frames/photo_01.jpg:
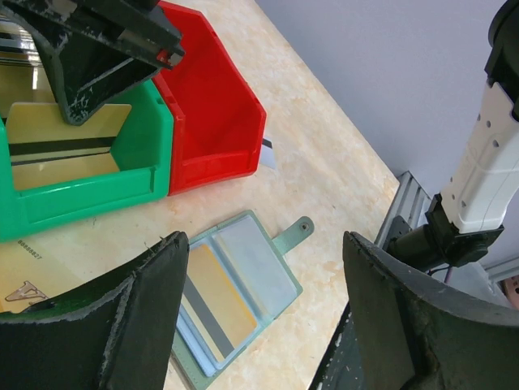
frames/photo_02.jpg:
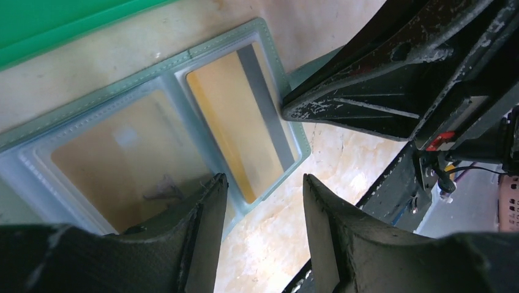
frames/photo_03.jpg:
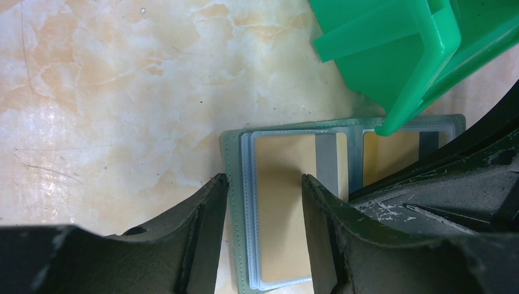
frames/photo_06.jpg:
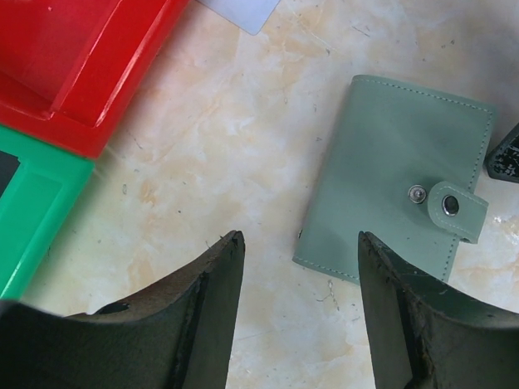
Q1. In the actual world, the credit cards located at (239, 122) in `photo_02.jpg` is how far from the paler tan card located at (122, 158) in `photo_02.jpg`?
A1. 6.5 centimeters.

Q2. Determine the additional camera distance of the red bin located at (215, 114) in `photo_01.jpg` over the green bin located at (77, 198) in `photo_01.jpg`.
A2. 13.7 centimeters.

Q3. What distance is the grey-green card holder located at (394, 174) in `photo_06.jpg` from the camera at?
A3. 17.3 centimeters.

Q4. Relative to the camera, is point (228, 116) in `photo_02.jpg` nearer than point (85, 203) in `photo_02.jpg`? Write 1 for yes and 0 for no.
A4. 0

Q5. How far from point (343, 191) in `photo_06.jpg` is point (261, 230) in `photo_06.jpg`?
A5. 5.4 centimeters.

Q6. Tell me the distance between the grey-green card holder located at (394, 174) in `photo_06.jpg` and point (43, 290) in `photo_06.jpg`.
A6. 21.8 centimeters.

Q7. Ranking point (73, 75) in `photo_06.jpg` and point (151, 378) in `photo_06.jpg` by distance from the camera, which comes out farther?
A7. Point (73, 75) in `photo_06.jpg`.

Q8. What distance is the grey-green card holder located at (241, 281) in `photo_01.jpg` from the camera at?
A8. 31.9 centimeters.

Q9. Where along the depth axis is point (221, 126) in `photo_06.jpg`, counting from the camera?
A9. 21.3 centimeters.

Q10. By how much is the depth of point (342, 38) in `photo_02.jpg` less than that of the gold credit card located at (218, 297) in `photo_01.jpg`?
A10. 7.5 centimeters.

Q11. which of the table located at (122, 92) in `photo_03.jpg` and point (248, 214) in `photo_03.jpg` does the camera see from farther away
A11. Point (248, 214) in `photo_03.jpg`.

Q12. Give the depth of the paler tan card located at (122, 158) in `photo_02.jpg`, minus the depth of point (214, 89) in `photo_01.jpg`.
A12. -24.7 centimeters.

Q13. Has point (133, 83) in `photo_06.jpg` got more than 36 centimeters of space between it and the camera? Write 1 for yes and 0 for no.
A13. 0

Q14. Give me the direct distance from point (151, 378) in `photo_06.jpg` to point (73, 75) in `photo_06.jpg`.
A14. 16.4 centimeters.

